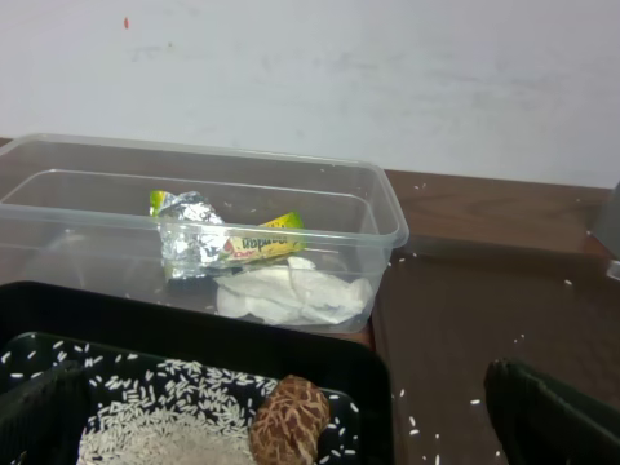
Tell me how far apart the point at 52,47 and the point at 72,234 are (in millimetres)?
400

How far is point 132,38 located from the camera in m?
0.526

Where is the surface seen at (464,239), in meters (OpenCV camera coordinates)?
(0.166, 0.008, 0.462)

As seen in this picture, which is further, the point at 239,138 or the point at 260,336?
the point at 239,138

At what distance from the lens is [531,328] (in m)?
0.364

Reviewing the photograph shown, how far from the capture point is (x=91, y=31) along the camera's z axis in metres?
0.520

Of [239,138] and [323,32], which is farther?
[239,138]

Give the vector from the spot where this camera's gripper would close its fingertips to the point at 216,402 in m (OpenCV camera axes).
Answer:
(-0.055, 0.076, 0.173)

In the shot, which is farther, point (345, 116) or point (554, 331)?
point (345, 116)

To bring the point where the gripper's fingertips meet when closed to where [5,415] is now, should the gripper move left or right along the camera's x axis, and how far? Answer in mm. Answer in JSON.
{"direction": "left", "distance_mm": 44}

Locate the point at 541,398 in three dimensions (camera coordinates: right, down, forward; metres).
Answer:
(0.043, 0.031, 0.079)

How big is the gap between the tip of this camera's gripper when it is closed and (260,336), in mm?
191

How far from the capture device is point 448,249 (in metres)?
0.447

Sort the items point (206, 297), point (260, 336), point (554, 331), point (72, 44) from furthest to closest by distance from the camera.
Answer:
point (72, 44) → point (554, 331) → point (206, 297) → point (260, 336)

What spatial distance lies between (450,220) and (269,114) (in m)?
0.280

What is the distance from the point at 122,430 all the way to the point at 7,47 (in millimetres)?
539

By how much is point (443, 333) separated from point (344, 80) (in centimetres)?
36.5

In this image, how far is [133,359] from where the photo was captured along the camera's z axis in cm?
28.7

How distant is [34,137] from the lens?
0.356 m

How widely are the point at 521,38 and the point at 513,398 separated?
23.12 inches

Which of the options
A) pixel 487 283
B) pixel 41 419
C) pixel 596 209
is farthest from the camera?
pixel 596 209

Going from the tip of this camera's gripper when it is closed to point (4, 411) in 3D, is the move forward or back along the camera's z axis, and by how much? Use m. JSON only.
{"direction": "back", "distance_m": 0.029}

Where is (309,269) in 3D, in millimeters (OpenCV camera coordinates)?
(-1, 26, 292)

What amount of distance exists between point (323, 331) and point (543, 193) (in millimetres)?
462

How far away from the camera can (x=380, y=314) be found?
35.6 cm

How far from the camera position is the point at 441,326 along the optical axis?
0.354 meters

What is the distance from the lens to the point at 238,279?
296 millimetres
